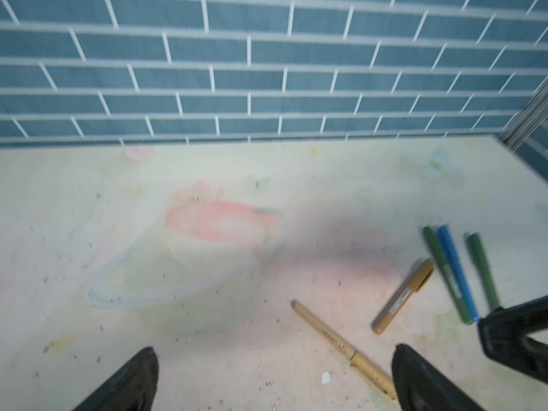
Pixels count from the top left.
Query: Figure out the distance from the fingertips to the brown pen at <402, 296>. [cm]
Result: Roughly 27.6 centimeters.
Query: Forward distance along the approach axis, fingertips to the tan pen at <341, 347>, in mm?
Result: I'd say 116 millimeters.
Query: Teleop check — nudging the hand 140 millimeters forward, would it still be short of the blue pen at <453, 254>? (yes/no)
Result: Yes.
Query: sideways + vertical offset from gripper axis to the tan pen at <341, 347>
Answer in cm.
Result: To line the gripper up with the tan pen at <341, 347> in its own frame, it should move 7.9 centimeters right and 15.4 centimeters down.
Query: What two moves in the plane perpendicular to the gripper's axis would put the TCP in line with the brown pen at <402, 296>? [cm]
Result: Aligning the claw with the brown pen at <402, 296> in gripper coordinates takes 17.0 centimeters right and 13.5 centimeters down.
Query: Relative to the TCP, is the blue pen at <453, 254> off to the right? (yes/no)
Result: Yes.
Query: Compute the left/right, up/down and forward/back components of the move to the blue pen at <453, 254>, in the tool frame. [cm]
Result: Measured from the fingertips in gripper coordinates, the blue pen at <453, 254> lies 26.6 centimeters right, 11.3 centimeters down and 22.4 centimeters forward.
